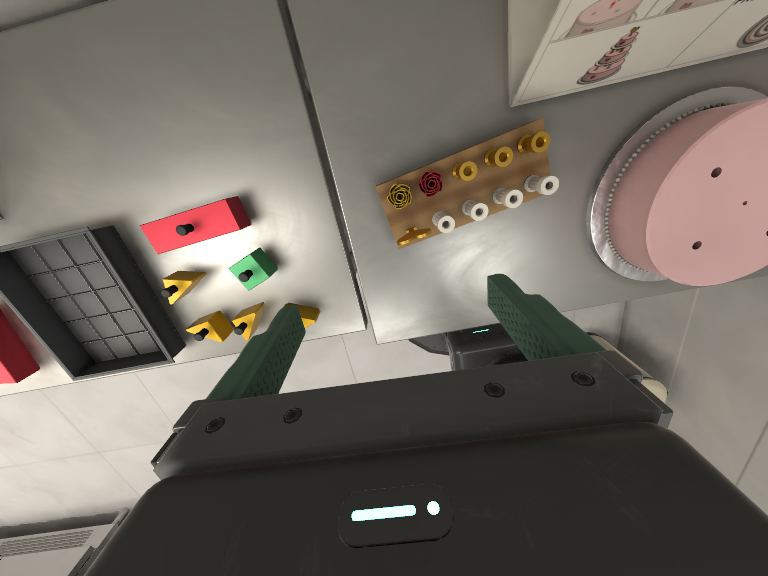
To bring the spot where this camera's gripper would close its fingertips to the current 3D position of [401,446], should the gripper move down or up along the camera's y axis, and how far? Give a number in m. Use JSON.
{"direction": "down", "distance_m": 0.024}

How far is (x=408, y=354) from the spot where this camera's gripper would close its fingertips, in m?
1.397

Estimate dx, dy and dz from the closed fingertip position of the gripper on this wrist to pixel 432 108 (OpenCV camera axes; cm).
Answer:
(6.7, -27.6, 24.3)

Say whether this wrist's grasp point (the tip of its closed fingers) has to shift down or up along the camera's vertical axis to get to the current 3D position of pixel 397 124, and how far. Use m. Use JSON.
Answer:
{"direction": "up", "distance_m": 0.257}

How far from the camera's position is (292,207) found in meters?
0.462

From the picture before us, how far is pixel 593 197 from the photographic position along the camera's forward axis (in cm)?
45.2

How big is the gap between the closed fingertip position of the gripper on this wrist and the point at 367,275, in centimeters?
35.3

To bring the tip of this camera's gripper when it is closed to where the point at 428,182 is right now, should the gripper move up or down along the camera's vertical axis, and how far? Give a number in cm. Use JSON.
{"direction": "up", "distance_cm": 15.9}

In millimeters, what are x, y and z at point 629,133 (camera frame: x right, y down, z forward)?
(376, -237, 421)

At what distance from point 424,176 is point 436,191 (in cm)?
2.9

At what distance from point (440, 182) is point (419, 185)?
1.22 inches

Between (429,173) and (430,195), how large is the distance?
0.031 metres

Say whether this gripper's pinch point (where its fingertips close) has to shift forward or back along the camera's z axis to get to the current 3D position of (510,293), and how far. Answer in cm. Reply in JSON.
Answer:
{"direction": "back", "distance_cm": 3.1}

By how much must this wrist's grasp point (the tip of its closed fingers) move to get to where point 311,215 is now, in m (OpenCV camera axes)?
(-0.128, -0.133, 0.304)

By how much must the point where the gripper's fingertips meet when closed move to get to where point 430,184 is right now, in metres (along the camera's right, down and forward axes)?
(0.064, -0.163, 0.242)

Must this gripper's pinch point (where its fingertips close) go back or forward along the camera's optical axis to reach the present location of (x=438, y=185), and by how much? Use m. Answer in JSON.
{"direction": "forward", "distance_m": 0.229}

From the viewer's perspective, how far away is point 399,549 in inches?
1.64

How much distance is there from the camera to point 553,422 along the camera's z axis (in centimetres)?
5.7

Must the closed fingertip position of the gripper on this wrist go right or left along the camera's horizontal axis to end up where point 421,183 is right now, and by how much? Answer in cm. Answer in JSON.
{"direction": "right", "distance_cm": 4.9}

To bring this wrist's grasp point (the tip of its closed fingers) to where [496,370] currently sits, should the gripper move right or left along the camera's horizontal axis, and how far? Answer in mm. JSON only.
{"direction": "right", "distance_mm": 24}
